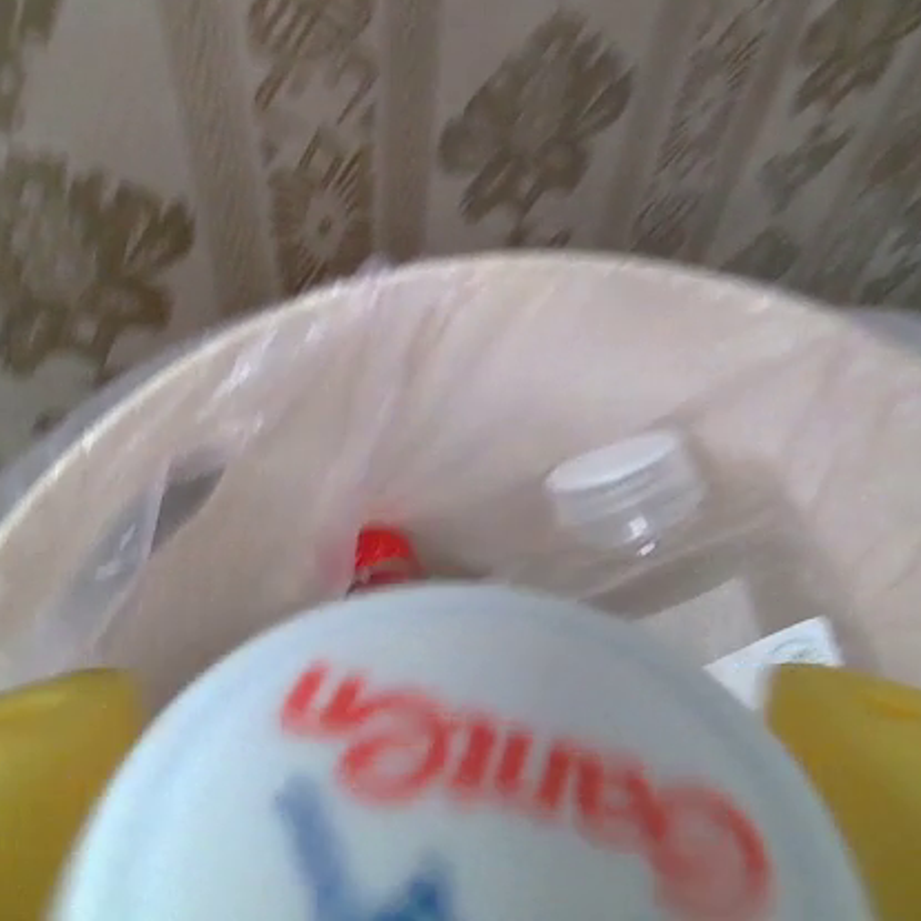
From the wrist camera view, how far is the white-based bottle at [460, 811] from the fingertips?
approximately 0.038 meters

